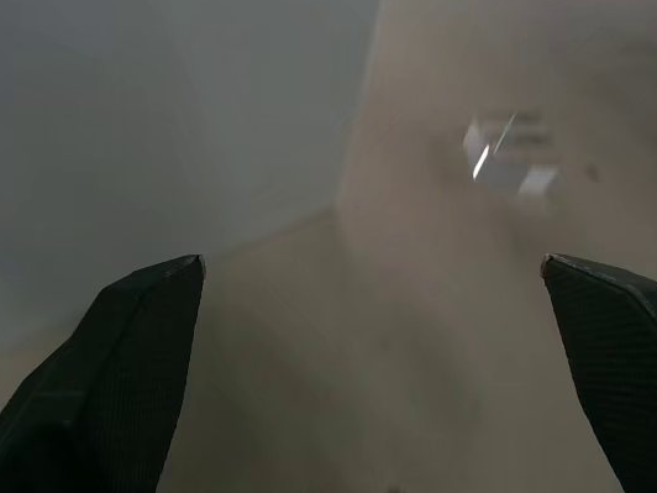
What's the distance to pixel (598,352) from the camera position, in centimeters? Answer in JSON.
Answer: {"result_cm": 8.1}
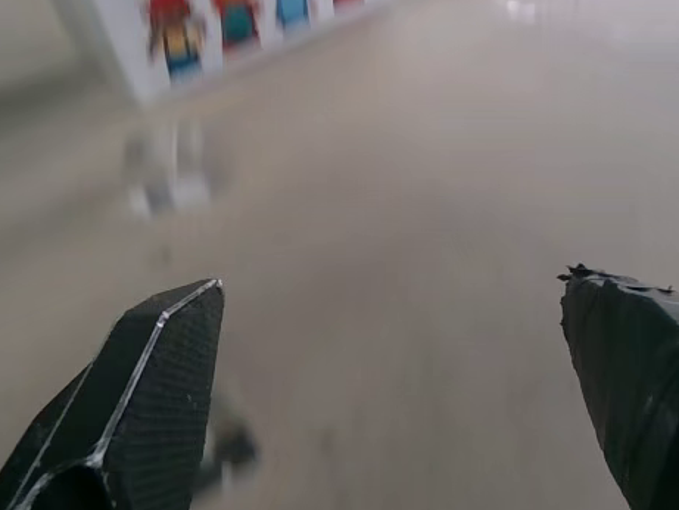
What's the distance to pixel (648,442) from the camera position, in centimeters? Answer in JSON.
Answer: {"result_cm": 7.4}
